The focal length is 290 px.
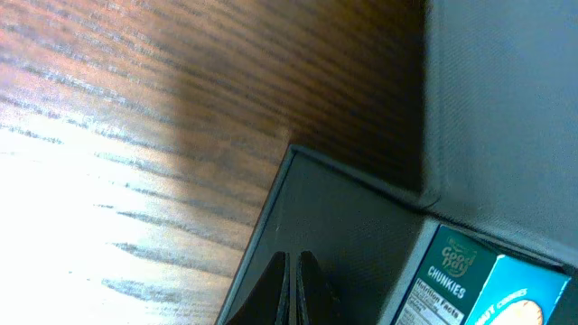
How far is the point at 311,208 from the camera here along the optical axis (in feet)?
0.378

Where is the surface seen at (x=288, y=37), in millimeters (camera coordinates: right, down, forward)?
(-1, -55, 128)

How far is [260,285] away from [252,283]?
78 millimetres

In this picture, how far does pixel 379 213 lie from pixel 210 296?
103 millimetres

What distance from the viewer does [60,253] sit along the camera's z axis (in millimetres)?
115

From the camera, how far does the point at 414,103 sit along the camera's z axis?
0.161m

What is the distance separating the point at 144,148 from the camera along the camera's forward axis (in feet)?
0.385

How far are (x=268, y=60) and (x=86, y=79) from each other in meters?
0.069

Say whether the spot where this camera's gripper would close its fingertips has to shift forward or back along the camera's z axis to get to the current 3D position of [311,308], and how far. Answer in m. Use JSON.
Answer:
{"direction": "back", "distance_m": 0.036}

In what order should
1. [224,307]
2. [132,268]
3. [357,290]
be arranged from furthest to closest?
[224,307] → [132,268] → [357,290]

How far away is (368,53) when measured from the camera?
5.66 inches

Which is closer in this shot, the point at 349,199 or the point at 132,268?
the point at 349,199

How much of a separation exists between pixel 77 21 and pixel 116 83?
23 millimetres

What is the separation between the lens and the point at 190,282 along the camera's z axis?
0.138 meters

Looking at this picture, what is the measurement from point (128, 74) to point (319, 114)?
82 mm

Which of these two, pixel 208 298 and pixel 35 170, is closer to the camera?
pixel 35 170

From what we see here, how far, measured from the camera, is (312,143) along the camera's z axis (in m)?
0.144

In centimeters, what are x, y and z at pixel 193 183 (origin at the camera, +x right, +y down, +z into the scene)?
(-4.3, 0.9, 12.8)

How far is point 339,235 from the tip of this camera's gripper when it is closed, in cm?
1.9

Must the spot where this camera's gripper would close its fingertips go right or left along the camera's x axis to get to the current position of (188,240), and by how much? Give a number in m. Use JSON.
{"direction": "left", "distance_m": 0.046}

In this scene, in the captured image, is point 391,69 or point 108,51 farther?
point 391,69

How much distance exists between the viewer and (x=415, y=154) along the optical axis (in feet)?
0.561

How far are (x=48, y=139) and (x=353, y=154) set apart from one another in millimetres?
131

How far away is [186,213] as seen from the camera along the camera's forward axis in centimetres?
13.0

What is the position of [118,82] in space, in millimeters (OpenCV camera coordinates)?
(-64, -30, 109)

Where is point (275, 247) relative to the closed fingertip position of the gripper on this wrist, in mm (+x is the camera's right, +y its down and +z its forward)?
(-6, 4, 36)

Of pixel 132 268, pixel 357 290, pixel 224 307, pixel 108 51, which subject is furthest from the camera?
pixel 224 307
